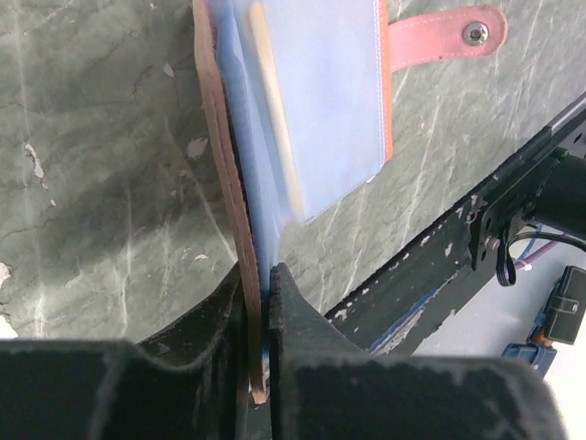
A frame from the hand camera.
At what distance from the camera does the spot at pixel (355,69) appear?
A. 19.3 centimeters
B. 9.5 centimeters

A

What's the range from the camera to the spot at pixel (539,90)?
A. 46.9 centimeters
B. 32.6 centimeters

B

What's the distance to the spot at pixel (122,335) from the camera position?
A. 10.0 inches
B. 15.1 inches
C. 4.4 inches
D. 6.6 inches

D

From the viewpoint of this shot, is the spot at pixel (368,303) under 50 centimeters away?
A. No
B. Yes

B

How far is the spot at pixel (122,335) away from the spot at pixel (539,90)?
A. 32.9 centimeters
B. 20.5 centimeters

A

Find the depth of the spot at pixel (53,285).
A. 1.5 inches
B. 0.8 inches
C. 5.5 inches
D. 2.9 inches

C

